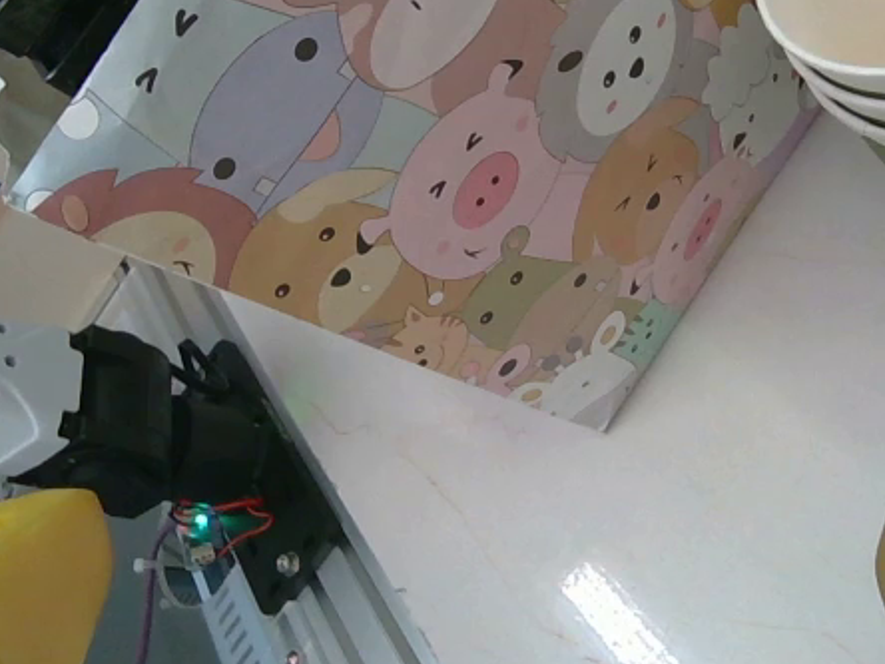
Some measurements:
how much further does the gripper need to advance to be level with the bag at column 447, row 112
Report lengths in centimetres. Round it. Around 14 centimetres forward.
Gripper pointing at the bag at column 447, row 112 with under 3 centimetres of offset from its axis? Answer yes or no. Yes.
